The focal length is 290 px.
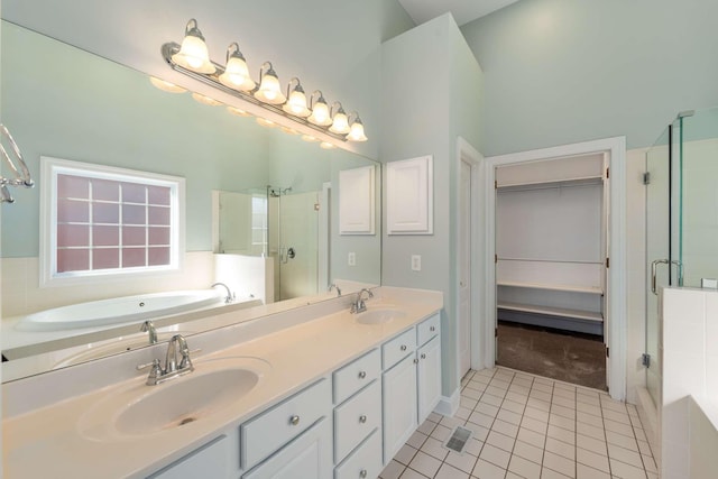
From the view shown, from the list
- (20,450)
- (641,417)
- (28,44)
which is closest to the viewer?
(20,450)

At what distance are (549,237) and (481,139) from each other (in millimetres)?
1996

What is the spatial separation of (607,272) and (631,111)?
1287mm

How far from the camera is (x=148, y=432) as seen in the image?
0.96 metres

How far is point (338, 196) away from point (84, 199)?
1.37 metres

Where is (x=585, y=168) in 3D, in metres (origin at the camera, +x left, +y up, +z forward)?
(-2.75, 0.86, 3.56)

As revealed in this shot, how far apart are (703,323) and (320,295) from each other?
2.01 meters

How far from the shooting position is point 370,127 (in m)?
2.39

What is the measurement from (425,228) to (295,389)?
5.00 feet

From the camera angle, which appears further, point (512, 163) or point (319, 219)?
point (512, 163)

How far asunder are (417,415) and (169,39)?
2324 millimetres

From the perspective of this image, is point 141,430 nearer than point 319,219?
Yes

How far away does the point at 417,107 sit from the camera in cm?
229

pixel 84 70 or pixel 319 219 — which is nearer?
pixel 84 70

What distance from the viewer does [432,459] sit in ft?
5.75

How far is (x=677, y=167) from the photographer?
1.75 metres

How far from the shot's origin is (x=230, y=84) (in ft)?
4.48

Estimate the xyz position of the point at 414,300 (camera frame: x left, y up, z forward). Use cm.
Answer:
(-44, -47, 230)

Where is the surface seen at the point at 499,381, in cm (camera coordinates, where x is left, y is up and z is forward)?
(-127, -128, 264)

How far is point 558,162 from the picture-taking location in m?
3.70

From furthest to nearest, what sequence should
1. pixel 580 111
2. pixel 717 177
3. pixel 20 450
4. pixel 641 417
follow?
1. pixel 580 111
2. pixel 641 417
3. pixel 717 177
4. pixel 20 450

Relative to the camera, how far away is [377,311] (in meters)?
2.10

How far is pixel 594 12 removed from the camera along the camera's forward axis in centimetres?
244
